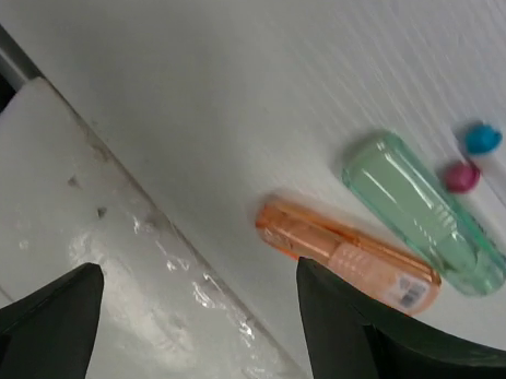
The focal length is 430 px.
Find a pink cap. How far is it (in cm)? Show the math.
Location: (463, 176)
Endpoints: (462, 162), (462, 192)
Apparent span = 192 − 162 = 30 px
True span ≈ 1.2 cm
Depth = focal length × true span ÷ apparent span = 430 × 1.2 ÷ 30 = 17.2 cm
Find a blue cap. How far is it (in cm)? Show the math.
Location: (482, 140)
Endpoints: (483, 123), (483, 154)
Apparent span = 154 − 123 = 31 px
True span ≈ 1.1 cm
Depth = focal length × true span ÷ apparent span = 430 × 1.1 ÷ 31 = 15.3 cm
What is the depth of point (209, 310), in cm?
23.3
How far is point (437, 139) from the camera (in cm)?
16.6
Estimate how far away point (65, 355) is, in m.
0.112
